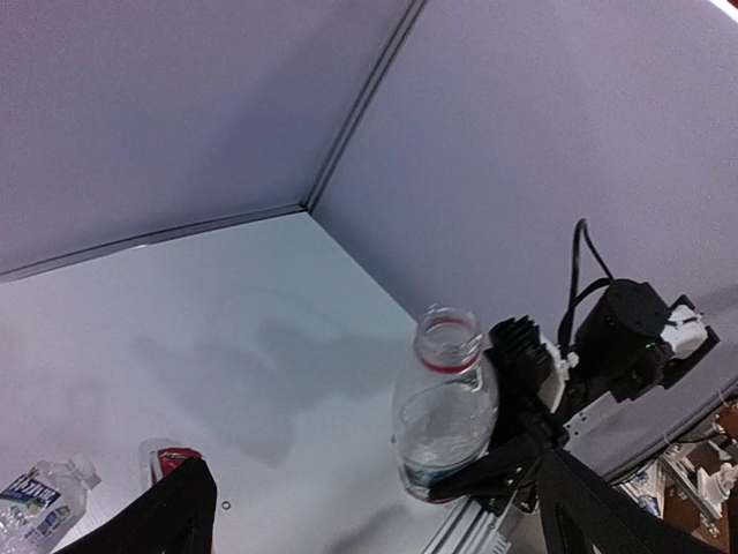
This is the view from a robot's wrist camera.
The range from the camera to the spot at (234,453) is 47.9 cm.
From where the picture was taken, the spot at (279,253) is about 82.1 cm away.
The picture puts the spot at (405,539) at a depth of 48.2 cm.
Of the pair the spot at (300,311) and the spot at (190,386), the one farther out is the spot at (300,311).
Looking through the camera, the spot at (296,508) is about 45.9 cm away.
The vector from the spot at (405,539) to the spot at (234,453) has a length of 27.7 cm.
The depth of the spot at (220,27) is 49.5 cm.
